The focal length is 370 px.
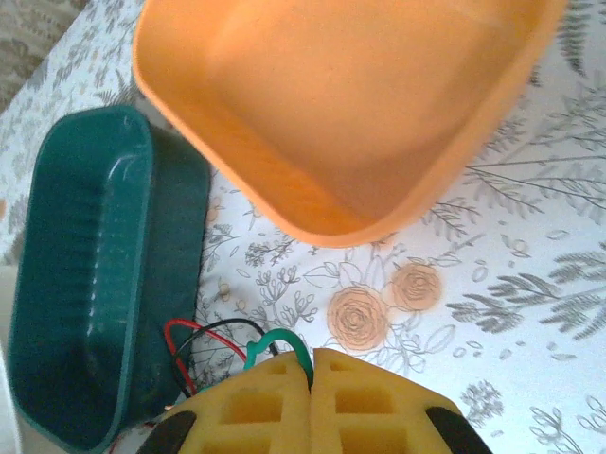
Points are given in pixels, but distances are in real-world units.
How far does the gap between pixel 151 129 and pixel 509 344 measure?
0.795ft

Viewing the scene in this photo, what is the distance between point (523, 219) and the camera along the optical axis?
18.2cm

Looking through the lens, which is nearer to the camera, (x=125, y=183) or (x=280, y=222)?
(x=280, y=222)

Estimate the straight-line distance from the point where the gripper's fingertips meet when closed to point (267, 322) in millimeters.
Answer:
167

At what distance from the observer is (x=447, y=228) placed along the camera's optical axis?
0.20 metres

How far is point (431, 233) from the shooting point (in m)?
0.20

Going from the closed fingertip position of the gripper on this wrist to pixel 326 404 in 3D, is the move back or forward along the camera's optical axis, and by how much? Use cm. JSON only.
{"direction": "back", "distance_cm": 2.9}

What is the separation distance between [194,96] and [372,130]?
0.461 ft

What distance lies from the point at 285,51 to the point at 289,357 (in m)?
0.24

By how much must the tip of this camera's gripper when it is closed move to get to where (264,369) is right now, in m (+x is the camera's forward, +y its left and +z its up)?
(-0.015, 0.010, 0.005)

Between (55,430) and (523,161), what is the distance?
34.9 cm

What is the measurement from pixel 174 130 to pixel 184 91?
62 mm

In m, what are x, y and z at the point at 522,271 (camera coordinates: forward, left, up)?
(0.180, -0.106, -0.022)

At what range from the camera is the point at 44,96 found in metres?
0.47

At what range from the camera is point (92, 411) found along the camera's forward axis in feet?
0.95

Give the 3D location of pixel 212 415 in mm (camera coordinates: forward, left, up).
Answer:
(62, 16, -32)

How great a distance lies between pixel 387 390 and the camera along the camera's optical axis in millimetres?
70

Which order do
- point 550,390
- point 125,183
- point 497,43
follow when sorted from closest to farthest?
point 550,390
point 497,43
point 125,183

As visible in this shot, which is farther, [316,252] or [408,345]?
[316,252]

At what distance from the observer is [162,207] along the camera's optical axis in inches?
9.60

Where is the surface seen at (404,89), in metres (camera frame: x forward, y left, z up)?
(0.217, -0.058, 0.081)

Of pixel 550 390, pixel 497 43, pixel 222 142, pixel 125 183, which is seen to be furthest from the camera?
pixel 125 183

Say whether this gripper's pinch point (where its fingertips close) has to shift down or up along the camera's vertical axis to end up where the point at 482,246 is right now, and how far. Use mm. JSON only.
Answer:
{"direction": "up", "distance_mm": 25}

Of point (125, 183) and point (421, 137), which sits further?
point (125, 183)

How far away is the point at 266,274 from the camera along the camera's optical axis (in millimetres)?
260

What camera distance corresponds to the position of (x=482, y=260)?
190mm

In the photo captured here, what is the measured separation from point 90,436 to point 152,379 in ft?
0.20
